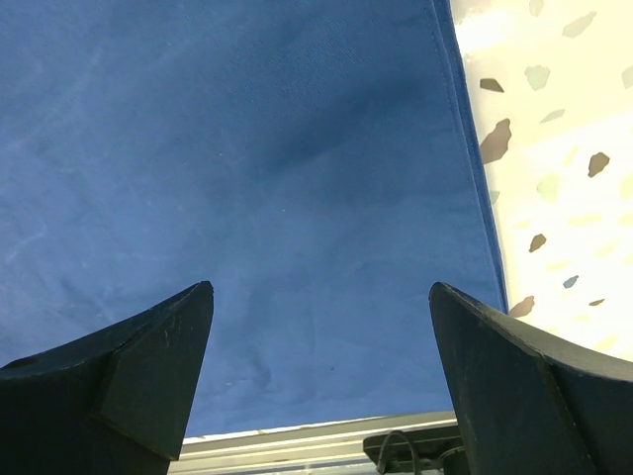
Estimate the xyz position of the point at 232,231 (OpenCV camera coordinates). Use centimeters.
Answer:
(-4.7, -0.6, 20.0)

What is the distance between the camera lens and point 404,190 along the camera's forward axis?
0.18 metres

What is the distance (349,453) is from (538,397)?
0.38 m

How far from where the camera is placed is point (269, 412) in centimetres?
34.1

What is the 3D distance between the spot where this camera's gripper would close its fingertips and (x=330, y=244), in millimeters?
57

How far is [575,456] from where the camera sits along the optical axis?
6.7 cm

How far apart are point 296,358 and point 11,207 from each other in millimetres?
194

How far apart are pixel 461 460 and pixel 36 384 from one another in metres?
0.36

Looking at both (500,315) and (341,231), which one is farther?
(341,231)

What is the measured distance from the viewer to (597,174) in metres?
0.18

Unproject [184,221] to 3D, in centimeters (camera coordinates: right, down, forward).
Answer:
(-7.1, -1.1, 19.7)

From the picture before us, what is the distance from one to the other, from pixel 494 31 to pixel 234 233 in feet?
0.47

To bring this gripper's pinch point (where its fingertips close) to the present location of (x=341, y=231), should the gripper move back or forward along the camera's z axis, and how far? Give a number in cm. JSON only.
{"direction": "forward", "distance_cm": 4.8}

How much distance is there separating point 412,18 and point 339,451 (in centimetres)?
39.6

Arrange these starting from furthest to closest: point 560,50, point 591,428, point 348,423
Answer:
point 348,423
point 560,50
point 591,428

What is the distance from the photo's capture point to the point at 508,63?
0.489 feet

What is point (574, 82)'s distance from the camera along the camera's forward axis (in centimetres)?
15.2

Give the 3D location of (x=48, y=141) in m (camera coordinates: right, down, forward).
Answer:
(-0.125, -0.047, 0.175)

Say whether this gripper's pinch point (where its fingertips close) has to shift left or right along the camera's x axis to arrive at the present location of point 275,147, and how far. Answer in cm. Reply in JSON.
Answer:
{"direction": "left", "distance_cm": 2.0}

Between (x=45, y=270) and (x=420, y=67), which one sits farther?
(x=45, y=270)

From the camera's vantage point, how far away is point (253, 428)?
14.35 inches

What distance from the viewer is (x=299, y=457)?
0.42m

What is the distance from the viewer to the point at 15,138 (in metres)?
0.17

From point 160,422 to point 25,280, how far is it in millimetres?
189

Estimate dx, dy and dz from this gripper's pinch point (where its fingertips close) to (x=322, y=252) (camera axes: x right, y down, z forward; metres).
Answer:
(0.001, -0.013, 0.059)

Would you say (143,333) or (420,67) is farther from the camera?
(420,67)

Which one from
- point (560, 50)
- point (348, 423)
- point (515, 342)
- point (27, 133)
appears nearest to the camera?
point (515, 342)
